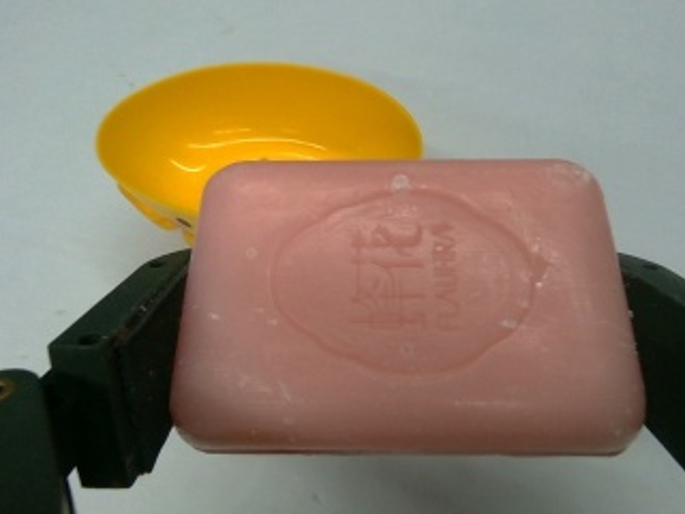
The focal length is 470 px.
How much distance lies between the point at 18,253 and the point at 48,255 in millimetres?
17

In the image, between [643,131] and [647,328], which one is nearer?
[647,328]

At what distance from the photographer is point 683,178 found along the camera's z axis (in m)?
0.19

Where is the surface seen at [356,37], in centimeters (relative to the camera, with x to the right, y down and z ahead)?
(0.9, -13.2, 27.9)

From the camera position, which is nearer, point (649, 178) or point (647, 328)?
point (647, 328)

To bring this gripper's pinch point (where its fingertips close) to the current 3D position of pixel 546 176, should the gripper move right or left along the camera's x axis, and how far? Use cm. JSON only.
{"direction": "right", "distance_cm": 2.4}

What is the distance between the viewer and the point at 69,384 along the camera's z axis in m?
0.07

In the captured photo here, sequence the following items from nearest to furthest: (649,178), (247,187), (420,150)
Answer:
(247,187) → (420,150) → (649,178)

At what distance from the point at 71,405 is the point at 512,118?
22.0 centimetres

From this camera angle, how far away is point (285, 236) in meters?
0.08

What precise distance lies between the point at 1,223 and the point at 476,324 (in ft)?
0.87

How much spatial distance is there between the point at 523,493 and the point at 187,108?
191 millimetres

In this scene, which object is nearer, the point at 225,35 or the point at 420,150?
the point at 420,150

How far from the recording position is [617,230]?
187 millimetres

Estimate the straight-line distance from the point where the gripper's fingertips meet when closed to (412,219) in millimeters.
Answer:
34

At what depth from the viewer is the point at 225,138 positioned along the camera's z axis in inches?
8.01

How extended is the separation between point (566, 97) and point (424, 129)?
73mm

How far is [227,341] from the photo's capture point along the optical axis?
2.99 inches

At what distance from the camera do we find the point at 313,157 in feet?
0.65

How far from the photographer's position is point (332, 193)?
0.08m

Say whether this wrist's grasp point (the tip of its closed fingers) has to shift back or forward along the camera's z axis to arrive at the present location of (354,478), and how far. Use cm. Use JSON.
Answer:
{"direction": "forward", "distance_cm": 4.5}

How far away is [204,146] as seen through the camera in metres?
0.20

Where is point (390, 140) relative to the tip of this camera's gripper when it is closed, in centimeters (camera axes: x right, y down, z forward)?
(0.6, -5.0, 6.1)

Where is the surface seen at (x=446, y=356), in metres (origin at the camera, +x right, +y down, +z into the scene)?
(0.016, 0.016, 0.072)

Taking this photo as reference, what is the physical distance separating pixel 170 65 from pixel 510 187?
27.5cm

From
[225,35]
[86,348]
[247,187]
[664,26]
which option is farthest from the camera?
[225,35]

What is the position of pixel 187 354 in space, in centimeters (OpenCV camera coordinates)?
(-2.5, 1.6, 7.6)
